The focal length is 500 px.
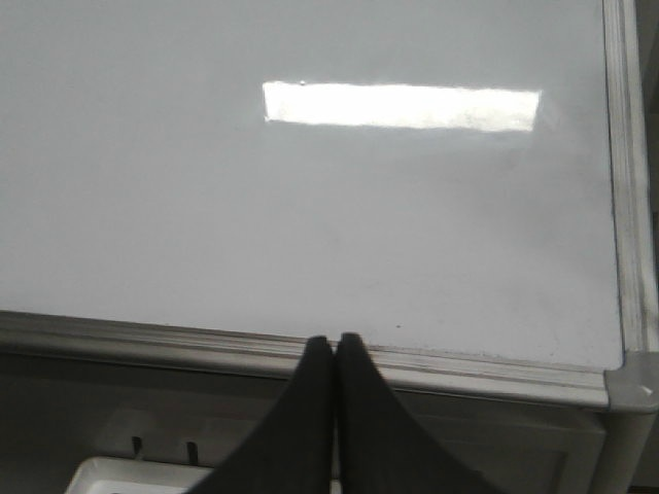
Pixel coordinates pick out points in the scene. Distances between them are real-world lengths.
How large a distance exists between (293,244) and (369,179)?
0.059 meters

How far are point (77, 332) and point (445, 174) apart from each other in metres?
0.226

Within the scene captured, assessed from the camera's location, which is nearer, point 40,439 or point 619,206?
point 619,206

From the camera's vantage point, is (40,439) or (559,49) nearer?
(559,49)

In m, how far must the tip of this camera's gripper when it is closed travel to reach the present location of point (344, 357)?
0.019

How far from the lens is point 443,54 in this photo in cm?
31.9

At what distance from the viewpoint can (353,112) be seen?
12.18 inches

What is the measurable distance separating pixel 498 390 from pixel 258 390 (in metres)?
0.131

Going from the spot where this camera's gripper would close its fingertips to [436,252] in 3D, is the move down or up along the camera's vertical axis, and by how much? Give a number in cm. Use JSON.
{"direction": "up", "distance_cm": 2.3}

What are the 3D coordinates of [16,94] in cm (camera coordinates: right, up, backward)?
(-19.8, 8.9, -31.9)

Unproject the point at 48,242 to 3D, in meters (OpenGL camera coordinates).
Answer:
(-0.165, -0.003, -0.294)

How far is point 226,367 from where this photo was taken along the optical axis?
0.894 feet

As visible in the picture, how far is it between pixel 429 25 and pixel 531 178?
118mm

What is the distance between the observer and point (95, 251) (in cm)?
29.2

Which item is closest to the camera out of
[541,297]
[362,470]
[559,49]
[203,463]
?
[362,470]

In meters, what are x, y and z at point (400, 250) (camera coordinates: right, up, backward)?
(0.038, -0.008, -0.287)

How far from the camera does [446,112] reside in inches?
12.14

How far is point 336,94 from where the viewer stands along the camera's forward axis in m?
0.313

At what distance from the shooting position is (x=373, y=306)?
0.918 feet

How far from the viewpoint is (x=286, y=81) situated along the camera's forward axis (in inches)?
12.43

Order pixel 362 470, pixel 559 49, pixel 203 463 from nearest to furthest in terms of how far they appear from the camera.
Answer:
pixel 362 470 → pixel 559 49 → pixel 203 463

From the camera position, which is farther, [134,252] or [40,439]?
[40,439]

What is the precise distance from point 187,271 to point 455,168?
16.7 cm

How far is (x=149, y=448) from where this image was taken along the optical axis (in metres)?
0.379

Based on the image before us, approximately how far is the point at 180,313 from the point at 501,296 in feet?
0.584

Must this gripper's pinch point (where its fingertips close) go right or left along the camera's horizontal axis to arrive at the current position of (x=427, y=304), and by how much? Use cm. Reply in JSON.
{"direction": "right", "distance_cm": 5.1}

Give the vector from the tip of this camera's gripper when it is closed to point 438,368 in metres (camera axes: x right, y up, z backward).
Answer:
(0.054, -0.038, -0.149)
